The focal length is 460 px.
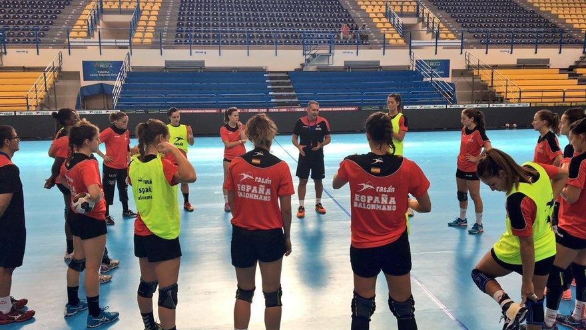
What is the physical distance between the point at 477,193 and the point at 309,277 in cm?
301

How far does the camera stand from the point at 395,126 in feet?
23.9

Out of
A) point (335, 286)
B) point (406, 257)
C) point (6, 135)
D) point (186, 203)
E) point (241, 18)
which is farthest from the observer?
point (241, 18)

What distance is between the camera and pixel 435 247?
20.8ft

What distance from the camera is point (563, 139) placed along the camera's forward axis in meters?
17.3

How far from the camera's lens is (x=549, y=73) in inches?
1003

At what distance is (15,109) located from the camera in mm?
19078

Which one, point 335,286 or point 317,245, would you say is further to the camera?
point 317,245

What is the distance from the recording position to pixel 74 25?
25.5m

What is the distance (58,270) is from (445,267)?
15.5ft

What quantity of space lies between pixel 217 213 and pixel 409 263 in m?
5.33

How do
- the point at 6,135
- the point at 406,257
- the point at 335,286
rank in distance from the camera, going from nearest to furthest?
the point at 406,257 < the point at 6,135 < the point at 335,286

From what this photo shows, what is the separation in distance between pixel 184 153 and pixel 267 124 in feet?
14.4

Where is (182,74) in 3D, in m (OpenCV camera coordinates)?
(-5.63, -4.63, 23.62)

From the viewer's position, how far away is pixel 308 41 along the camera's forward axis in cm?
2611

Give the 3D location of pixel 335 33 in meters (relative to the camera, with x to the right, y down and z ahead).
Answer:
(2.48, -7.71, 27.16)

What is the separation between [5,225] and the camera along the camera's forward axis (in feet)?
13.7

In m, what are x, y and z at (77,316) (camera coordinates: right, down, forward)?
(-2.09, 1.47, 4.49)

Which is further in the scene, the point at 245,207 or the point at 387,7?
the point at 387,7

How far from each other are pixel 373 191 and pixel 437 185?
721 centimetres

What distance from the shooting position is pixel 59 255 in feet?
20.3

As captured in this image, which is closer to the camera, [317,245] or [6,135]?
[6,135]

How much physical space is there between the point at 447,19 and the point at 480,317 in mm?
28521
